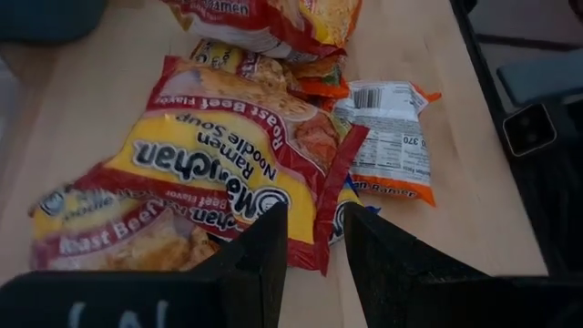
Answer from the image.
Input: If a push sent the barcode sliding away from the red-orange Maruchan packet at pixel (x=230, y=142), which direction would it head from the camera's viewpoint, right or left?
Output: right
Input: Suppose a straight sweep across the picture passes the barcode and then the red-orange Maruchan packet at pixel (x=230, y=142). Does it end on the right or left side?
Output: left
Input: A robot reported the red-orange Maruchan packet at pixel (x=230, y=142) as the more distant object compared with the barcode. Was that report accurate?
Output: no
